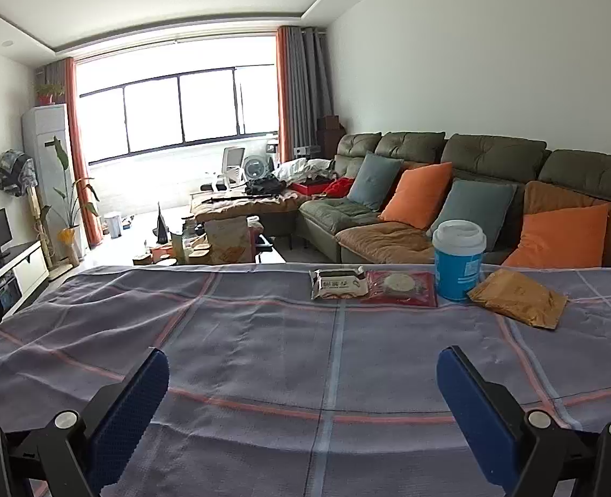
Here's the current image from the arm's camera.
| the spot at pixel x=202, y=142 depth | 4.35 meters |
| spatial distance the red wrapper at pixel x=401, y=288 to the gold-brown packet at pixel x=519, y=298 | 0.13 meters |
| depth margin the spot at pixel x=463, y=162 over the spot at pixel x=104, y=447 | 1.58 meters |
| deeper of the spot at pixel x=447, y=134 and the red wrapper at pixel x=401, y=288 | the spot at pixel x=447, y=134 |
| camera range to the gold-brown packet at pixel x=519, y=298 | 0.29 meters |
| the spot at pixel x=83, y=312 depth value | 0.33 meters |
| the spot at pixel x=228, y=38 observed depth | 3.33 meters |
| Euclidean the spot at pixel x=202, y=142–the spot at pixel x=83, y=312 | 4.48 meters |
